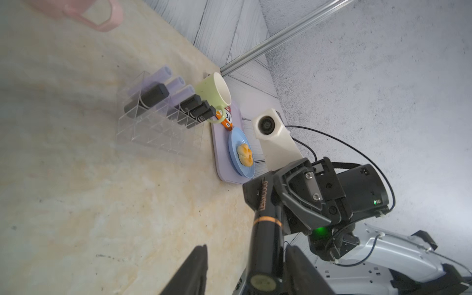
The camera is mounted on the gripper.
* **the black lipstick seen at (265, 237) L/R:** right
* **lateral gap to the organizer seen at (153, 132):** 167mm to the left
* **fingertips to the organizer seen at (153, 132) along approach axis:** 235mm
